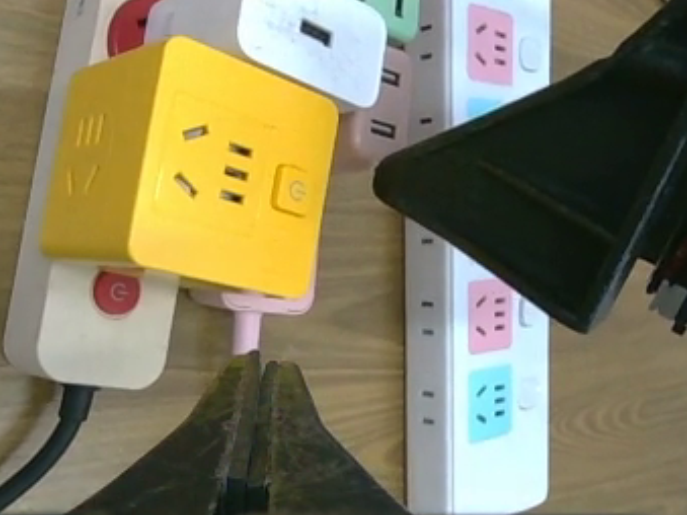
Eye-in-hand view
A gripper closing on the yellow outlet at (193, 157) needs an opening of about 7.7 centimetres.
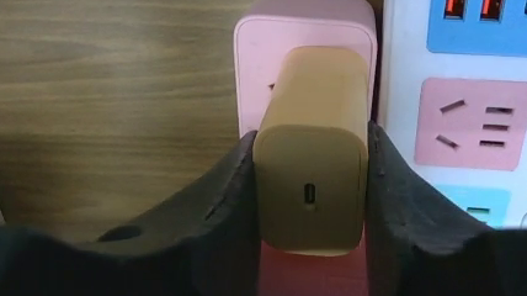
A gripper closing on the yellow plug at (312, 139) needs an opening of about 2.6 centimetres.
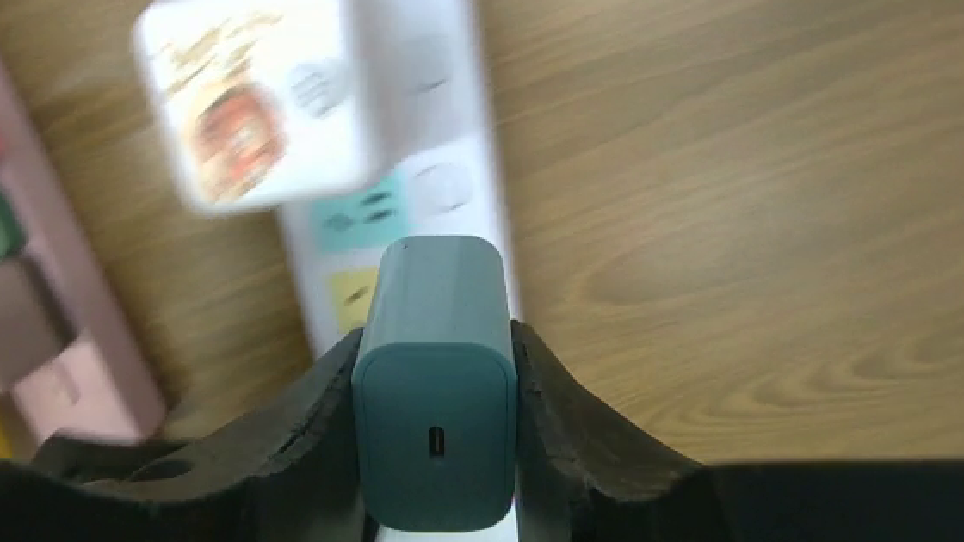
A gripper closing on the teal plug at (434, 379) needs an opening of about 2.6 centimetres.
